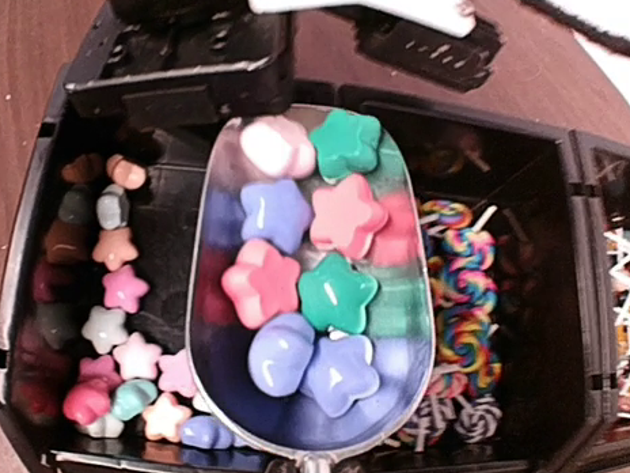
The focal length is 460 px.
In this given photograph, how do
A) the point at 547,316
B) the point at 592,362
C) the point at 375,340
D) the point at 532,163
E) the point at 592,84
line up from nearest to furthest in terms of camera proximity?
the point at 375,340, the point at 592,362, the point at 547,316, the point at 532,163, the point at 592,84

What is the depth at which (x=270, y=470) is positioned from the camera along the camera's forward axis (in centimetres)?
8.4

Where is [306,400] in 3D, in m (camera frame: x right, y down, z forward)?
(-0.002, 0.037, 0.100)

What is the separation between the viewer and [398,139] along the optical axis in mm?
210

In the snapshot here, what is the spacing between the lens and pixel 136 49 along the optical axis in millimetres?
118

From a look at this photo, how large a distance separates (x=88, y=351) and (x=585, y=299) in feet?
0.750

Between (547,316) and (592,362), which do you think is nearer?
(592,362)

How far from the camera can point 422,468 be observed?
0.174m

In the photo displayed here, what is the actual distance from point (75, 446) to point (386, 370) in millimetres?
138

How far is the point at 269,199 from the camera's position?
0.119m

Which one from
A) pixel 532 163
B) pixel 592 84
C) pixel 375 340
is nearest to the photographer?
pixel 375 340

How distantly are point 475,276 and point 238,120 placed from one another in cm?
15.9

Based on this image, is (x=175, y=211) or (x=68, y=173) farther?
(x=175, y=211)

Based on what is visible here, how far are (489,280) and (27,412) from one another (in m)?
0.226

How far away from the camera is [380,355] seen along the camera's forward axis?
0.345 ft

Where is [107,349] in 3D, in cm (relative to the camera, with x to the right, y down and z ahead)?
(-9.7, 5.3, 19.7)

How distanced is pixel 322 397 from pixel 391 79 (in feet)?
0.979

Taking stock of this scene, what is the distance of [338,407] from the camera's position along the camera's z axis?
98 mm

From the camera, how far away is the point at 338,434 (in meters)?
0.092

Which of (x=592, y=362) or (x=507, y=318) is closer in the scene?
(x=592, y=362)

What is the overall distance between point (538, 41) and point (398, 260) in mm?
437

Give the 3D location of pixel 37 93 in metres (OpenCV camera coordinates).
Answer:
(-0.199, -0.103, 0.279)

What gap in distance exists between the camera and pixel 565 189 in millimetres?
192
